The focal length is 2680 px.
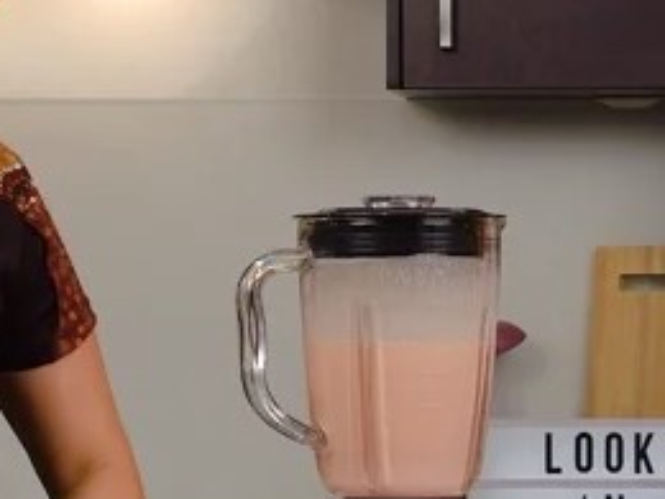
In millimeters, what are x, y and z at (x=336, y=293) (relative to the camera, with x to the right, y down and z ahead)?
(2, 25, 1556)

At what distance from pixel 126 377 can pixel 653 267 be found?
70cm

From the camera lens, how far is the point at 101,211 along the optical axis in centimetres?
353

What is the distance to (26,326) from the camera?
6.58ft

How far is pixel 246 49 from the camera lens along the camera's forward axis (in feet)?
11.5

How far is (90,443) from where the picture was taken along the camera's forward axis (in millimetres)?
2039

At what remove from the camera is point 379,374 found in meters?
1.53

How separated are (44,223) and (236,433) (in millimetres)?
1497

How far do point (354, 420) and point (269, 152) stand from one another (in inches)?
79.2

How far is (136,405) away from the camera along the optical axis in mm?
3521

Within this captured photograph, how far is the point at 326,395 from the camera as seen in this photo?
1532mm

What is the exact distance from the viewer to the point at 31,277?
2.00 meters

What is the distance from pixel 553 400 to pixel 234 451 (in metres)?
0.42

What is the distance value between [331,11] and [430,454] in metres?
2.06

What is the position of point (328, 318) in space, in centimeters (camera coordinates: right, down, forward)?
(0, 4, 156)

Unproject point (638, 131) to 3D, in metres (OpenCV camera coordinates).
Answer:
(0.39, -0.15, 3.43)

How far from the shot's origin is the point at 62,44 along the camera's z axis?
353 centimetres
